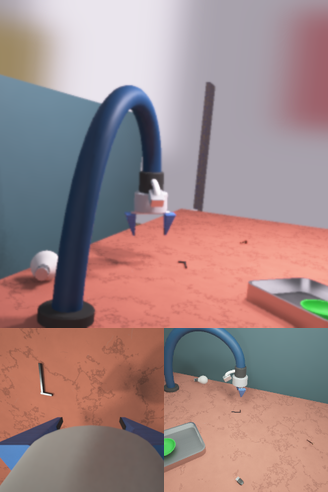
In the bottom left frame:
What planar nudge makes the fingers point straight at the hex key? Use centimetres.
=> 8.6 cm left, 3.6 cm up
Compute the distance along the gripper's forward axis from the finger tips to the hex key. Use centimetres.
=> 6.4 cm
